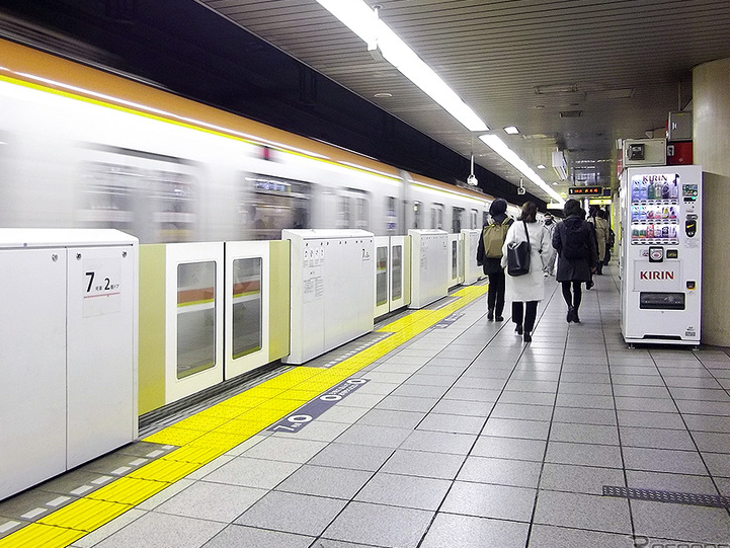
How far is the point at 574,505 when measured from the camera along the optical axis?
9.67ft

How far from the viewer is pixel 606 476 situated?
330 cm

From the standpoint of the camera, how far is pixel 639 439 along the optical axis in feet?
12.8

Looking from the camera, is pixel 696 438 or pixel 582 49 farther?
pixel 582 49

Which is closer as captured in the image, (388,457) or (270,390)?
(388,457)

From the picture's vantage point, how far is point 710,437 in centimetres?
392

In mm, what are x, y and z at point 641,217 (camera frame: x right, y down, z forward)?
(2879, -593, 6750)

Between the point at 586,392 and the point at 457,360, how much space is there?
4.80ft

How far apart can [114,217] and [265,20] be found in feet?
8.38

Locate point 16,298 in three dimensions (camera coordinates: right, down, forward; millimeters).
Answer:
(-1621, 113, 2948)

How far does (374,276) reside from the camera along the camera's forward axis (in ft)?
25.1

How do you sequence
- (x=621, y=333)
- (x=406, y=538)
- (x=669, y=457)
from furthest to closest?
(x=621, y=333)
(x=669, y=457)
(x=406, y=538)

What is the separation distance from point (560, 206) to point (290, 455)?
3842 cm

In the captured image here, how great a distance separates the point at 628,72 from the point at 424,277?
4.26m

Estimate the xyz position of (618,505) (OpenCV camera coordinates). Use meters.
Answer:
(1.14, 1.05, 2.95)

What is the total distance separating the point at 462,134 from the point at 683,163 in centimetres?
524

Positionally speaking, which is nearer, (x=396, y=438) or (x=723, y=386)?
(x=396, y=438)

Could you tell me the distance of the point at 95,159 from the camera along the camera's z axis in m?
3.79

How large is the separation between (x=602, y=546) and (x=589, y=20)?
176 inches

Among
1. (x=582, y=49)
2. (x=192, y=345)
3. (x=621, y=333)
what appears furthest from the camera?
(x=621, y=333)

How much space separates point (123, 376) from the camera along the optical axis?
3615 millimetres

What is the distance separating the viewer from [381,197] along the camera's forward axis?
9.23 metres

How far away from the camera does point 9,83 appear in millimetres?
3260
